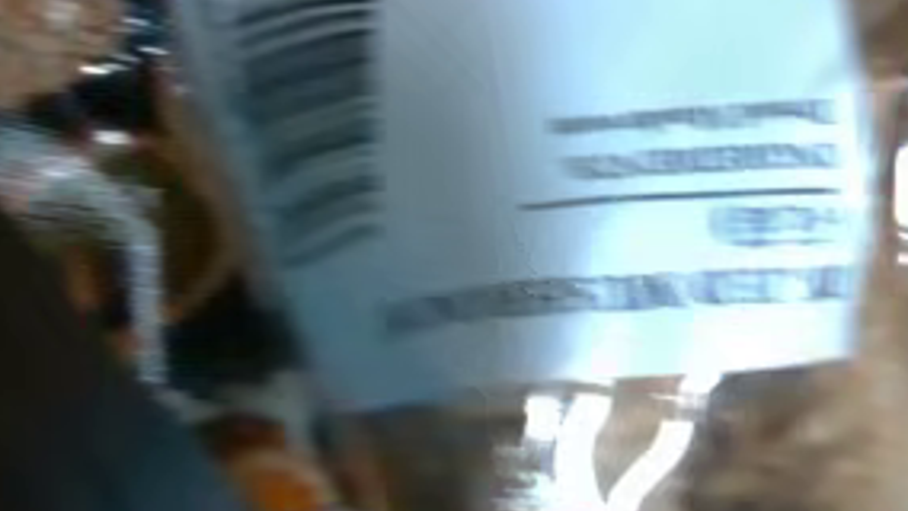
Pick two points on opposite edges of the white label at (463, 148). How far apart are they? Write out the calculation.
Physical size ≈ 4.6 cm
Endpoints: (233, 172), (869, 108)
Size in pixels = √((869 - 233)² + (172 - 108)²) = 639 px
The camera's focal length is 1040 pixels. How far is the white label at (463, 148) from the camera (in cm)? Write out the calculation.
Distance from the camera = focal length · physical size / size in pixels = 1040 · 4.6 / 639 = 7.5 cm
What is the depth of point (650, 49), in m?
0.070
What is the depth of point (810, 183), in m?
0.071
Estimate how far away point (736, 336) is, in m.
0.071
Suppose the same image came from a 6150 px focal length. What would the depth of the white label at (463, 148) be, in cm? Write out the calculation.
Distance from the camera = focal length · physical size / size in pixels = 6150 · 4.6 / 639 = 44.3 cm
